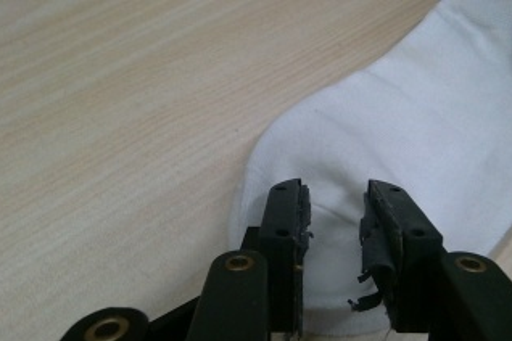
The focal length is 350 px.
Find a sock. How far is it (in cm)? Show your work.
Location: (441, 124)
Edge pixels: (356, 72), (498, 239)
Size in the image = sqrt((498 - 356)^2 + (239 - 72)^2) = 219 px
Actual size ≈ 8.7 cm
Depth = focal length * actual size / size in the image = 350 * 8.7 / 219 = 13.9 cm
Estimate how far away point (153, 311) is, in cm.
10.0
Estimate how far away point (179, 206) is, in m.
0.114
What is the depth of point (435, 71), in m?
0.157
